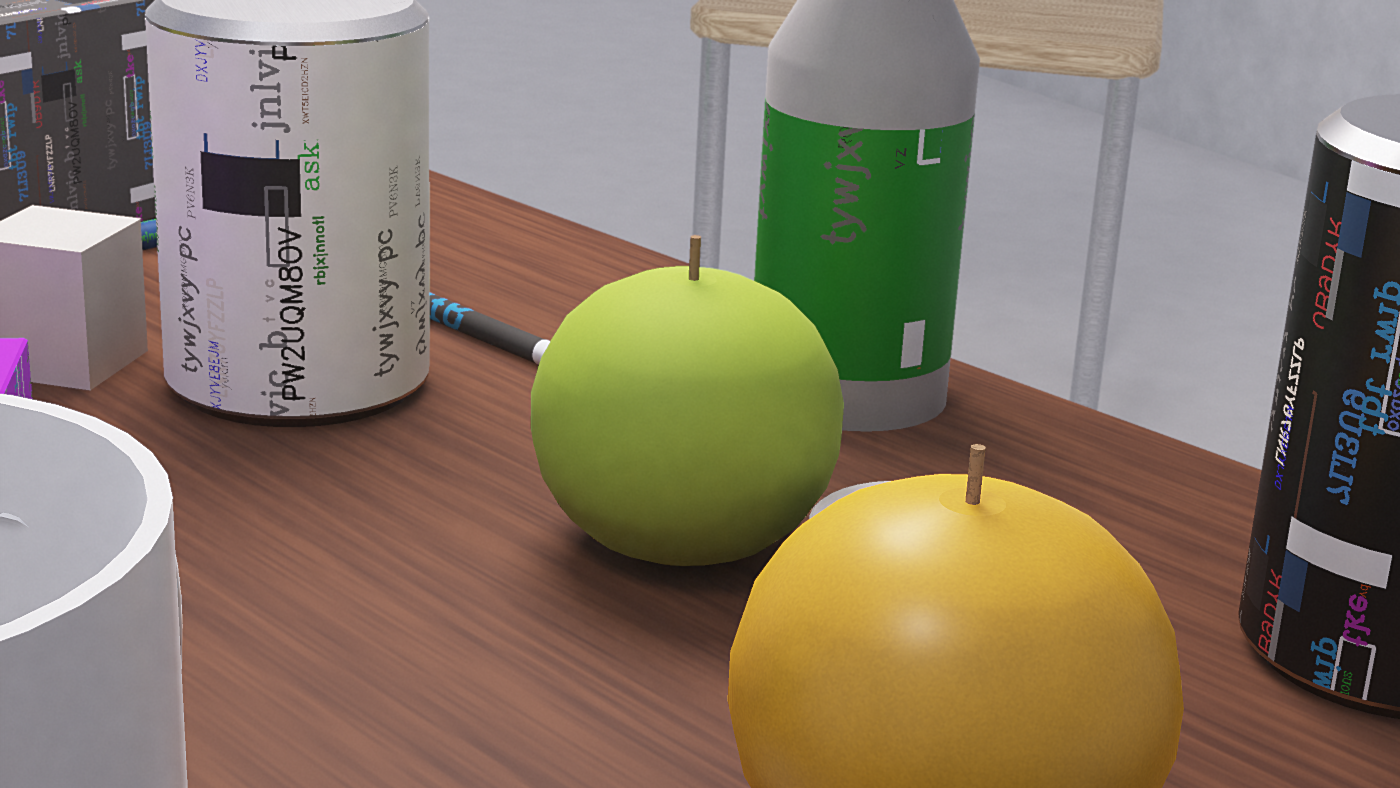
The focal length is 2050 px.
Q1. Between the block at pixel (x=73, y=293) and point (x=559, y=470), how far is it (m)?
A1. 0.176

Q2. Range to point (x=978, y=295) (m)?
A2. 2.618

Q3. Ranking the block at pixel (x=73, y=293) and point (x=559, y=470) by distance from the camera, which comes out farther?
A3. block at pixel (x=73, y=293)

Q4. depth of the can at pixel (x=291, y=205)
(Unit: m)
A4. 0.527

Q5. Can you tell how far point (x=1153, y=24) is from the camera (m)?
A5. 1.946

